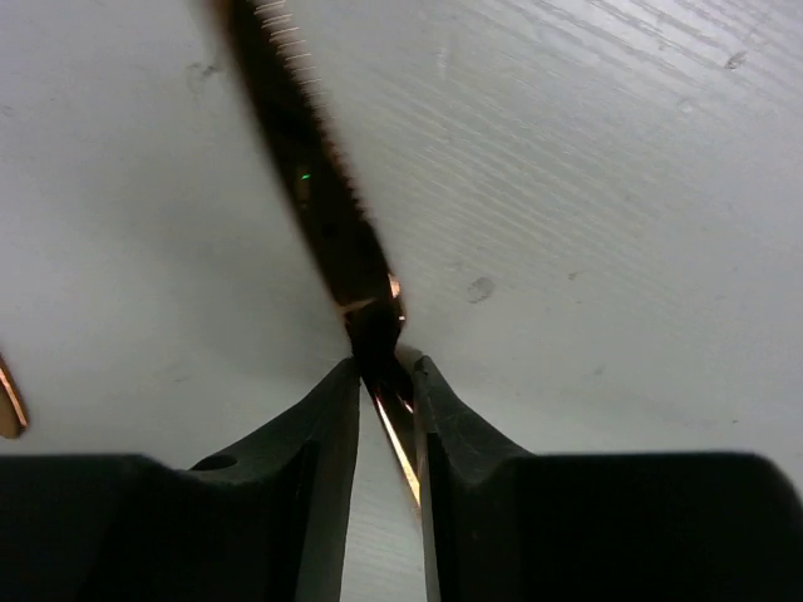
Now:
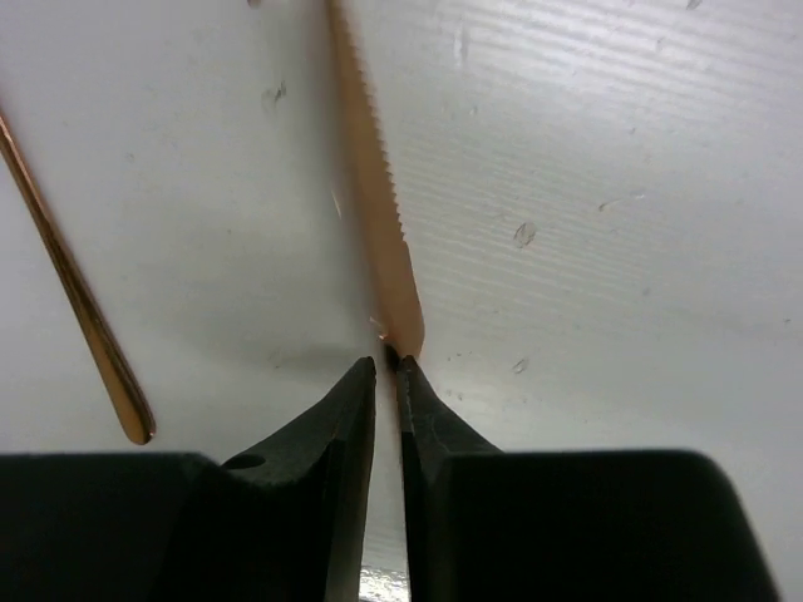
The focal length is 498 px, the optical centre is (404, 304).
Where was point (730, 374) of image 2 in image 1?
hidden
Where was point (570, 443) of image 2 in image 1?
hidden
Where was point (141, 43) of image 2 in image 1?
out of view
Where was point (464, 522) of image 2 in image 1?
on the gripper
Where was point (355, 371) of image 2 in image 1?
on the gripper
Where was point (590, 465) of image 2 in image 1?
on the gripper
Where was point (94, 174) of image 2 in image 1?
out of view
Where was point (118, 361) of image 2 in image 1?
out of view
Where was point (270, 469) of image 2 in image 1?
on the gripper
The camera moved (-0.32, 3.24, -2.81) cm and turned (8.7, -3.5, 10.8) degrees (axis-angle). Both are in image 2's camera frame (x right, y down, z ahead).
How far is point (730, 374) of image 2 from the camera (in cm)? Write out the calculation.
In image 1: hidden, so can't triangulate
Estimated depth ≈ 17.6 cm
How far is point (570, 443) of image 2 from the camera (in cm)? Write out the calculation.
In image 1: hidden, so can't triangulate
Estimated depth ≈ 18.3 cm
